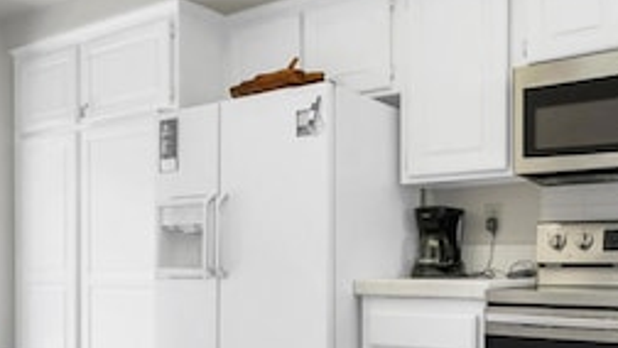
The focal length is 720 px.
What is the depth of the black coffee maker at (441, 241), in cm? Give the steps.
Edge pixels: (438, 205), (438, 275)
True size ≈ 30.1 cm
Apparent size = 275 - 205 = 70 px
Depth = focal length * true size / apparent size = 720 * 30.1 / 70 = 309.6 cm
